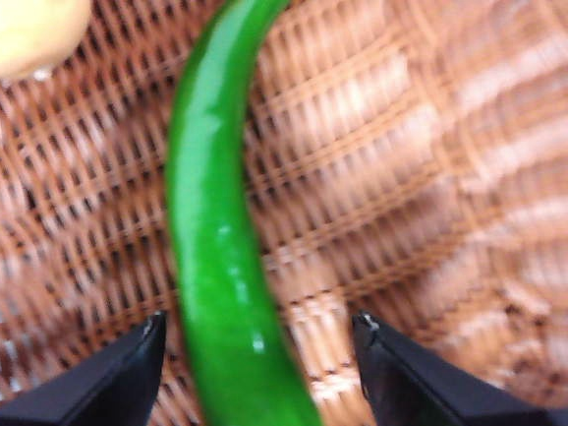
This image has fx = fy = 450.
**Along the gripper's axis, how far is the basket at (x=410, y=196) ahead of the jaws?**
about 2.2 cm

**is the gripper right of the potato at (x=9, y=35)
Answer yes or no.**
yes

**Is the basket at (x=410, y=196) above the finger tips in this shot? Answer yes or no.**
yes

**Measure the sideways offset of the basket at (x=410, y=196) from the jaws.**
4.7 cm right

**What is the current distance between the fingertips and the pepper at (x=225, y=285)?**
about 2.5 cm

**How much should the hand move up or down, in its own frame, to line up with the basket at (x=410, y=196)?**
3.4 cm up

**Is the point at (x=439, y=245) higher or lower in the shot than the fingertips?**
higher

